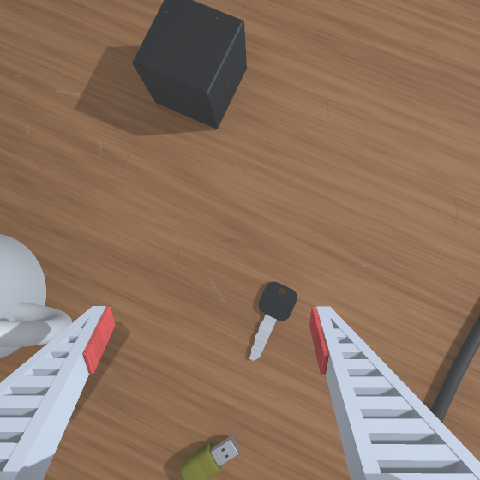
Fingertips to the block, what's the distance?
About 4.9 inches straight-line.
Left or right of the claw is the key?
Right, that's it.
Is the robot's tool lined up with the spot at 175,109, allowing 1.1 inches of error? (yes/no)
no
